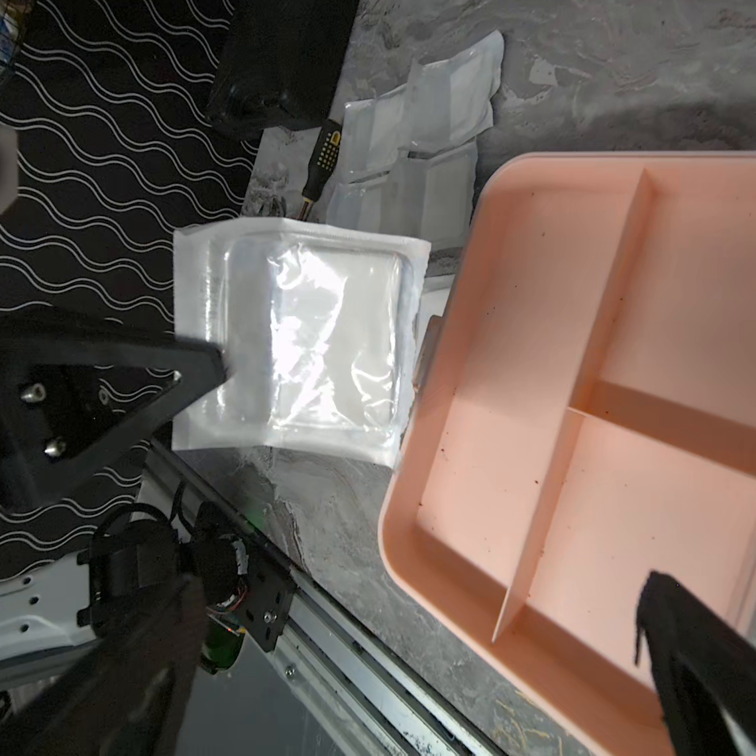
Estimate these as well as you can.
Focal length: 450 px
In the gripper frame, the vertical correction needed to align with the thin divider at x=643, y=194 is 0.056 metres up.
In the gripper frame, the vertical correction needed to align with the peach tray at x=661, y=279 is 0.024 metres up.
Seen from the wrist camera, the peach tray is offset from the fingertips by 0.105 metres right.
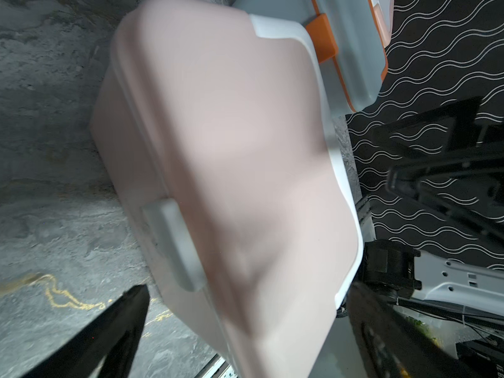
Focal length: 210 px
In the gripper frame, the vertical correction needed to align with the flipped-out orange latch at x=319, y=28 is 0.125 metres up.
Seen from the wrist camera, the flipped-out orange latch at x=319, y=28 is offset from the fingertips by 0.083 metres right.
